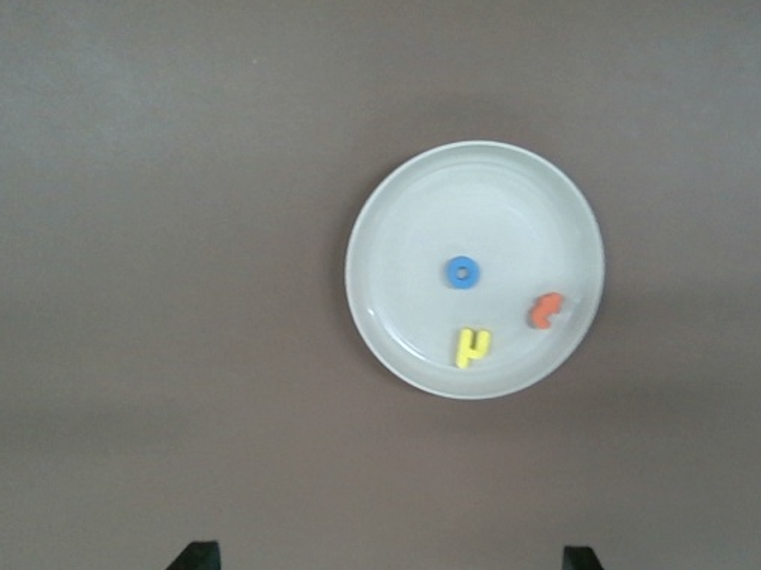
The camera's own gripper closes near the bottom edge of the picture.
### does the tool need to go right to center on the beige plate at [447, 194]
yes

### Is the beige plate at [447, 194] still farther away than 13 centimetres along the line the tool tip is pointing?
yes

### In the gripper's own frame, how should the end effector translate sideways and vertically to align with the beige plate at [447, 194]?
2.3 centimetres to the right, then 14.2 centimetres up

